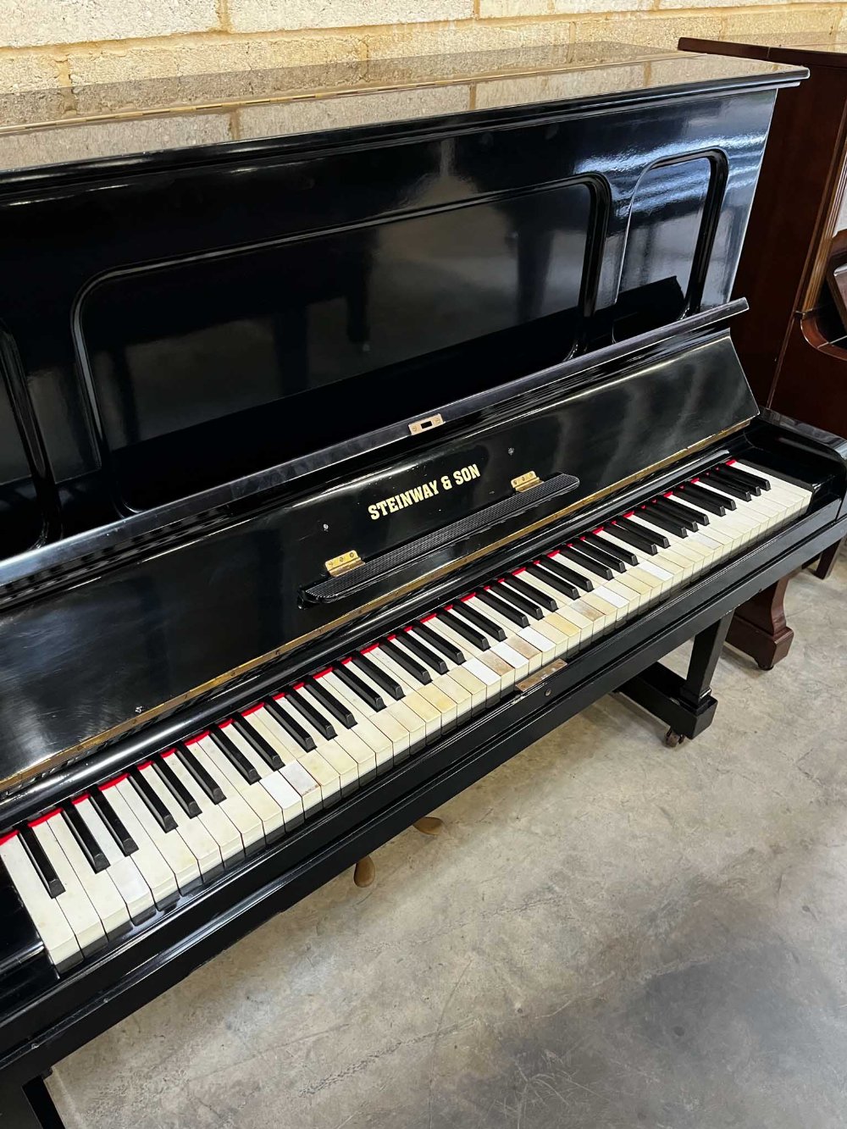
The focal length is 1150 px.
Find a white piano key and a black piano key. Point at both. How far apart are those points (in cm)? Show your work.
White piano key: at (71, 892), depth: about 107.7 cm
Black piano key: at (152, 800), depth: about 114.3 cm
Offset across the image: about 9.3 cm
Depth offset = 114.3 - 107.7 = 6.6 cm
Distance = sqrt(offset across the image^2 + depth offset^2) = sqrt(9.3^2 + 6.6^2) = 11.4 cm
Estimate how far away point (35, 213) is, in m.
1.041
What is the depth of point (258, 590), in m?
1.246
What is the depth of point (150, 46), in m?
1.347
